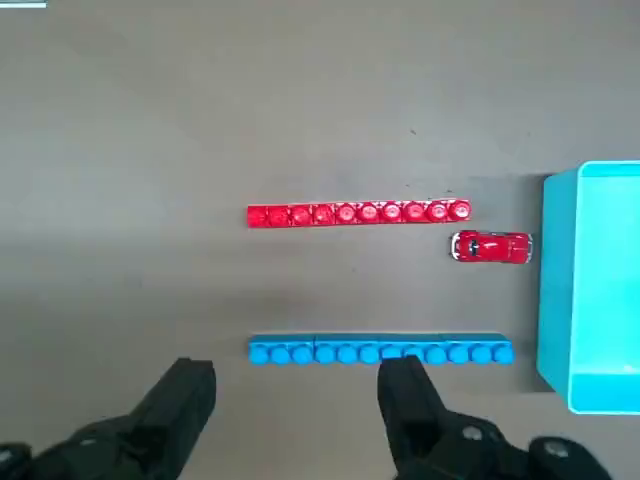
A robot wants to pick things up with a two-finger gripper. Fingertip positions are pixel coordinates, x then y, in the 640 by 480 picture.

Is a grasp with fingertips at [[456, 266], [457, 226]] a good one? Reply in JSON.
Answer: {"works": false, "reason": "slips"}

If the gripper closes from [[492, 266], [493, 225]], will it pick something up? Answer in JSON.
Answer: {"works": true}

